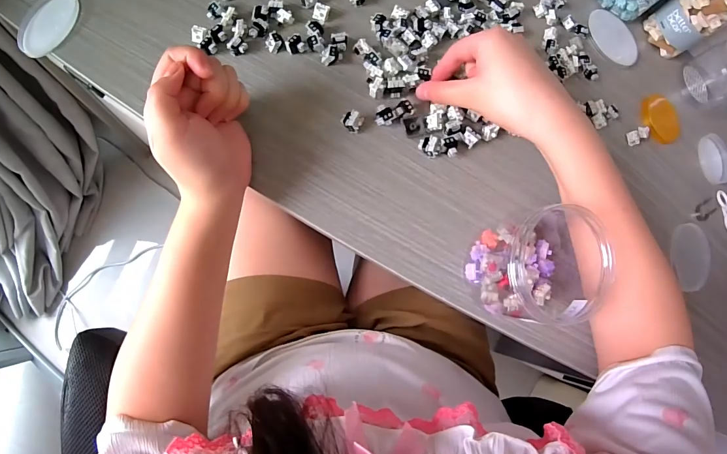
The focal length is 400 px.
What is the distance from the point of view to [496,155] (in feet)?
1.129

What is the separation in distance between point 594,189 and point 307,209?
8.62 inches

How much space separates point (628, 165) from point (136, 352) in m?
0.509

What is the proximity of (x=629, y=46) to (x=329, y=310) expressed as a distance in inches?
19.65

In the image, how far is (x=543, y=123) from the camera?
256 millimetres

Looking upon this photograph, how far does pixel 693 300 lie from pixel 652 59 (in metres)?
0.321

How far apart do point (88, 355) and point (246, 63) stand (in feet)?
1.050

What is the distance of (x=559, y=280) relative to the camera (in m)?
0.323

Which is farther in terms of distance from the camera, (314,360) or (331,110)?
(314,360)

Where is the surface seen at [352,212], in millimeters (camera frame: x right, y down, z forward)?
(-9, -12, 320)

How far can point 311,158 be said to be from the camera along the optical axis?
321 millimetres

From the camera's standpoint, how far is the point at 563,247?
326mm

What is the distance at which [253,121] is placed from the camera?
1.053 feet

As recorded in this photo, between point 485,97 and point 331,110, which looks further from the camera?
point 331,110

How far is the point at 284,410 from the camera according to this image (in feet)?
0.813

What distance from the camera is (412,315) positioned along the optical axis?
481mm

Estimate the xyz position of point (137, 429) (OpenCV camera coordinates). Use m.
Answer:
(-0.181, 0.160, 0.251)

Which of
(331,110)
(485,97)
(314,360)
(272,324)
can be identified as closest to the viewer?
(485,97)

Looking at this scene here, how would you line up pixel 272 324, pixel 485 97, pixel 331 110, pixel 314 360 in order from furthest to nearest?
pixel 272 324
pixel 314 360
pixel 331 110
pixel 485 97

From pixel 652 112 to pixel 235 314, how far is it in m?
0.542

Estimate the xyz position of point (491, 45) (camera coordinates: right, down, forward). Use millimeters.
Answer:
(93, -134, 264)

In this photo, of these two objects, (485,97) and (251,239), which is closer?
(485,97)

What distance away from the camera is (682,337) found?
0.854 feet
